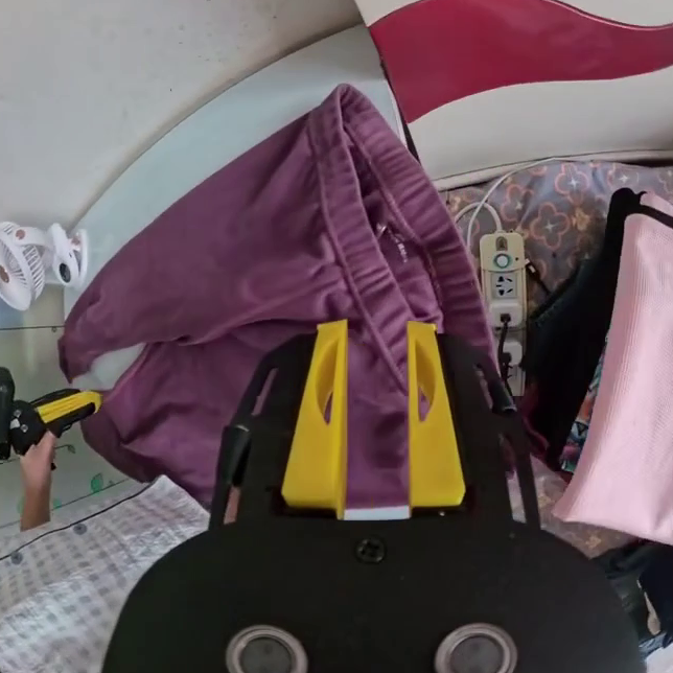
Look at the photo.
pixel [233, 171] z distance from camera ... 12.7 in.
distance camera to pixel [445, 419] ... 2.9 in.
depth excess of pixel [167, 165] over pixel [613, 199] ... 5.1 in.
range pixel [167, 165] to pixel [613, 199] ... 28.7 in.
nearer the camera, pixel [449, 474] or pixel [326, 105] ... Pixel [449, 474].
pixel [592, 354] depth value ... 10.1 in.
